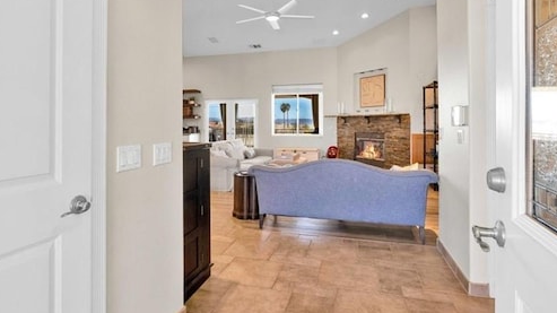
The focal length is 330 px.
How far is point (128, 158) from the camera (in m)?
1.597
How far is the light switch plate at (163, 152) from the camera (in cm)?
185.3
